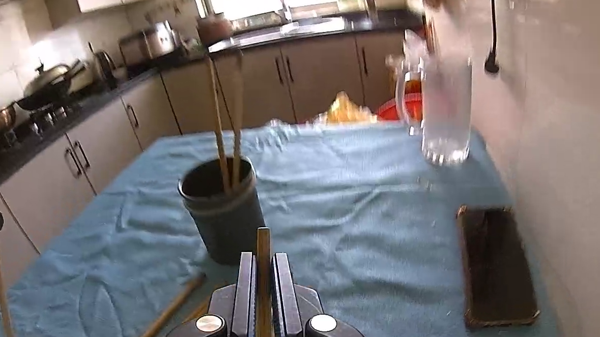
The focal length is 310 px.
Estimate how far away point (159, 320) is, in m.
0.29
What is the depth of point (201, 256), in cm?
37.2
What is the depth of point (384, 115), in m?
0.92
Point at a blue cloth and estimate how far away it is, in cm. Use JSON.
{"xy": [361, 215], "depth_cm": 36.9}
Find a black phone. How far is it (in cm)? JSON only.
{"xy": [499, 294], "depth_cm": 21.4}
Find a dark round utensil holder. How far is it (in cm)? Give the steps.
Location: (228, 220)
Edges: (196, 225), (257, 195)
Size in pixels = sqrt((257 - 196)^2 + (225 - 195)^2) = 68 px
Actual size: about 7.1 cm
Depth = focal length * actual size / size in pixels = 310 * 7.1 / 68 = 32.4 cm
